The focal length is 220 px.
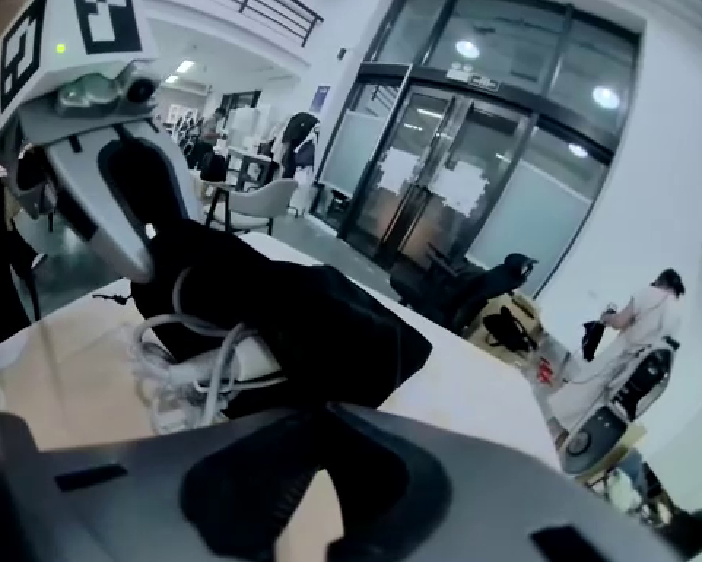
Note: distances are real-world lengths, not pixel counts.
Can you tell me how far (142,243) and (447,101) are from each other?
324.5 centimetres

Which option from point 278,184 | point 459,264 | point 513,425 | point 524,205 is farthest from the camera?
point 524,205

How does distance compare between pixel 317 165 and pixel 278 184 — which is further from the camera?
pixel 317 165

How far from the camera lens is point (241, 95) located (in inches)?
152.72

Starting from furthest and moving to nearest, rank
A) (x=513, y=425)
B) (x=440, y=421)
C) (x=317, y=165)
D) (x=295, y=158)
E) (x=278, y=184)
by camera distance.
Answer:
1. (x=317, y=165)
2. (x=295, y=158)
3. (x=278, y=184)
4. (x=513, y=425)
5. (x=440, y=421)

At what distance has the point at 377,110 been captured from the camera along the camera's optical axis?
9.160 feet

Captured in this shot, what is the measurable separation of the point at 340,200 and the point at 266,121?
2.013m

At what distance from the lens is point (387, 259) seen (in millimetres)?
2957

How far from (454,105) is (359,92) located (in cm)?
156.5

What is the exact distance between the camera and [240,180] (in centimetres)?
265.1

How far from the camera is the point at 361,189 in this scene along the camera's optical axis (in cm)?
301.2

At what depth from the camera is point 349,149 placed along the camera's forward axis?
310.5cm

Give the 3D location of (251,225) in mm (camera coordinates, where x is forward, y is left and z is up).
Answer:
(1340, 644, 372)

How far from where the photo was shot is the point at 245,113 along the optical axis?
11.057 feet

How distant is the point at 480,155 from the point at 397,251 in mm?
1499

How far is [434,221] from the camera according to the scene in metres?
2.532

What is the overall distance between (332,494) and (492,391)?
0.320m

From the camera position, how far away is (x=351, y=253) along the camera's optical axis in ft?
9.941

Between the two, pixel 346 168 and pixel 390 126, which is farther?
pixel 346 168

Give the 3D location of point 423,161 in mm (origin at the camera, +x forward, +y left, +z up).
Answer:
(2486, -902, 1449)

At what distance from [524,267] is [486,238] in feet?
3.699

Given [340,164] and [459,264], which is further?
[340,164]

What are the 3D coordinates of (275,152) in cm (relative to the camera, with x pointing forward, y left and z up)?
(304.9, 113.4, 201.8)
